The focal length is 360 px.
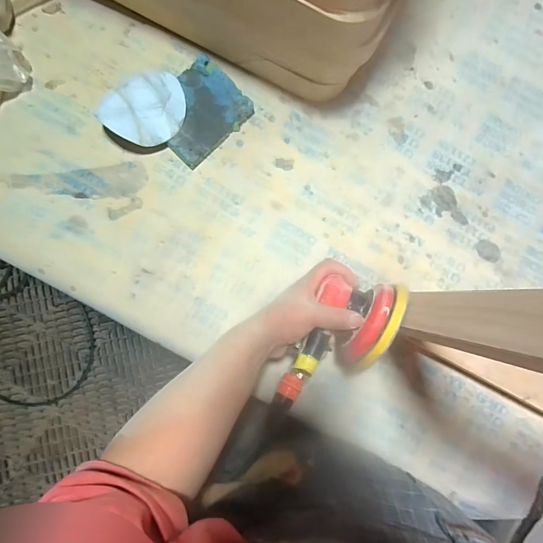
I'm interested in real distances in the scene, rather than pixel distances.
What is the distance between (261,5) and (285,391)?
434 millimetres

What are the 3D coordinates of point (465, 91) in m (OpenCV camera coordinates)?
(0.282, -0.262, 0.522)

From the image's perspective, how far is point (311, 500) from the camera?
1.061 feet

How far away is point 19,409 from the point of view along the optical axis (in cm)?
125.2

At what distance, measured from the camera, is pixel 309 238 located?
0.49 m

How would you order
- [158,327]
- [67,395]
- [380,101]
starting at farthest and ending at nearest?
1. [67,395]
2. [380,101]
3. [158,327]

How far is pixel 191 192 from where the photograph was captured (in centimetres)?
48.0

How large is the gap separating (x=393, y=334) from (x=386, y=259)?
0.16m

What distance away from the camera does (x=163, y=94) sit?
472mm

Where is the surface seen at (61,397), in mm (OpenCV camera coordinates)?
(-725, 437, 1231)

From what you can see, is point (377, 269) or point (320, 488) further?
point (377, 269)

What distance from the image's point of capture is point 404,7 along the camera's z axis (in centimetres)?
53.0

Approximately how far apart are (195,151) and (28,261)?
264 mm

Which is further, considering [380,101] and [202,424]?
[380,101]

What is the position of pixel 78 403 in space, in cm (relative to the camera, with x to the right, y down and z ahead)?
(-67.5, 46.2, 124.5)

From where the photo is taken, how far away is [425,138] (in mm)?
512

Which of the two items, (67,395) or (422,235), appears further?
(67,395)

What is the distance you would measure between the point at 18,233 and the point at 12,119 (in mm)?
156

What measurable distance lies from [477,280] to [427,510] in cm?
29.8

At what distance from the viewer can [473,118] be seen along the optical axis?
1.701 ft

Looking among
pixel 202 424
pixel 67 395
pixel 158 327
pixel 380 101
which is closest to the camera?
pixel 202 424

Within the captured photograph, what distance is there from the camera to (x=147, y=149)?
1.564 ft

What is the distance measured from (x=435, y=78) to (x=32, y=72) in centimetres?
56.4
